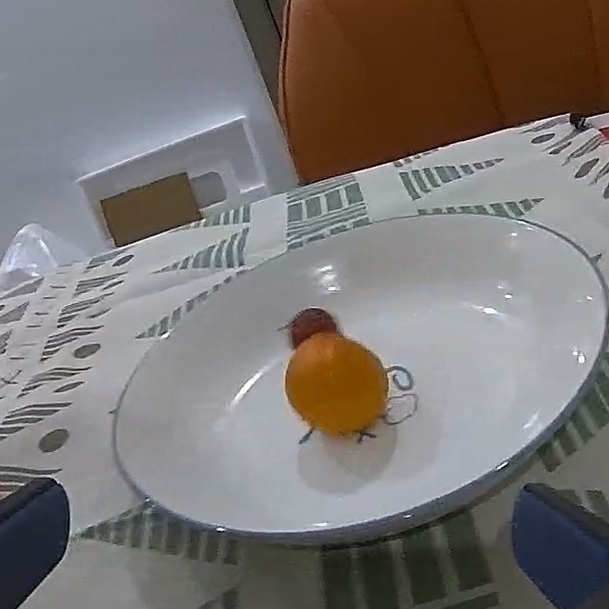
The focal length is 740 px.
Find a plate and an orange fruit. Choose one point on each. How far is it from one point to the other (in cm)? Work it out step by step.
Plate: at (511, 273), depth ~ 32.1 cm
Orange fruit: at (333, 382), depth ~ 29.0 cm
Gap across the image ~ 9.5 cm
Depth gap = 32.1 - 29.0 = 3.1 cm
Distance = sqrt(gap across the image**2 + depth gap**2) = sqrt(9.5**2 + 3.1**2) = 10.0 cm
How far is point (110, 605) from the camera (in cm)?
26.3
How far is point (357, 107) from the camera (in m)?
0.739
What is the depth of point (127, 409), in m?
0.315
